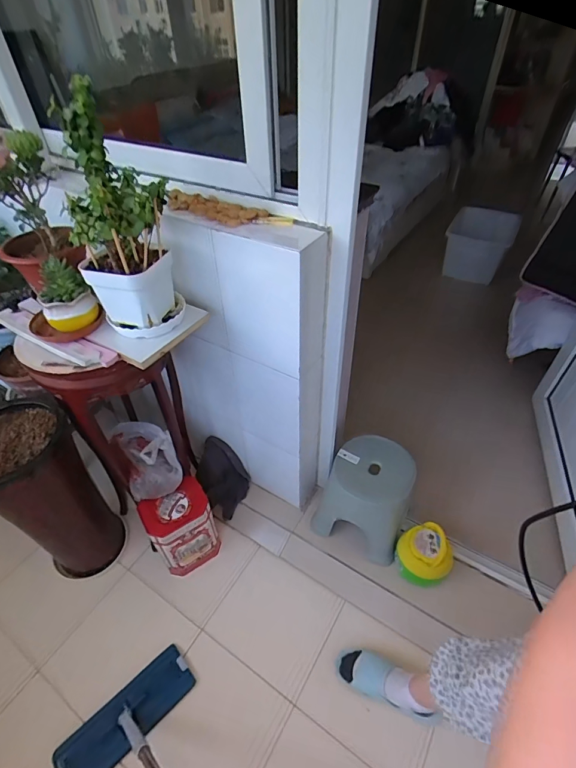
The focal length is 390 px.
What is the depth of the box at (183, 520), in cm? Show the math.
Opposite edges: (145, 500), (187, 575)
Actual size: about 25.3 cm
Size in pixels = sqrt((187 - 145)^2 + (575 - 500)^2) = 86 px
Distance = focal length * actual size / size in pixels = 390 * 25.3 / 86 = 114.7 cm
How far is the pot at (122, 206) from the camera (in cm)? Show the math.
Opposite edges: (87, 76), (130, 336)
Actual size: about 47.5 cm
Size in pixels = sqrt((130 - 87)^2 + (336 - 76)^2) = 264 px
Distance = focal length * actual size / size in pixels = 390 * 47.5 / 264 = 70.2 cm
